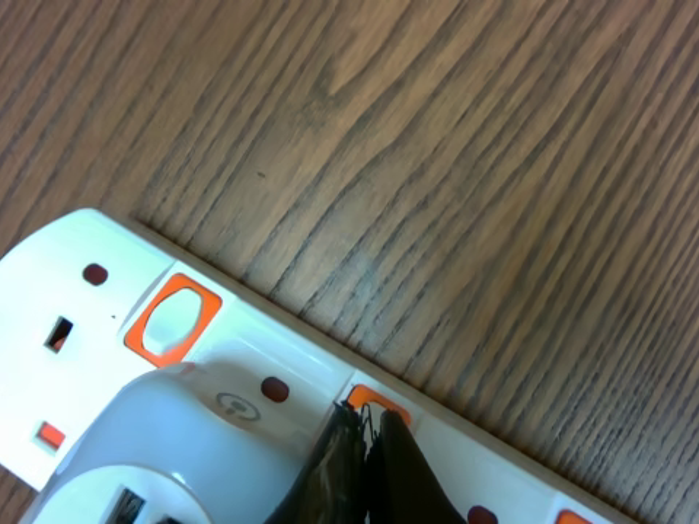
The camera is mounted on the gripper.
Compared with the point at (45, 143), is the point at (439, 179) farther from the camera?
no
Compared with the point at (133, 437), is the point at (535, 191) farther from the camera?
yes
Compared with the point at (456, 32), is the point at (259, 364) farther from the camera?
no
The point at (80, 428) — depth?
4.7 inches
how far away is the point at (259, 364) from the point at (535, 191)
3.4 inches
What's the straight distance from the point at (80, 428) over to the point at (133, 437)?
1.8 inches
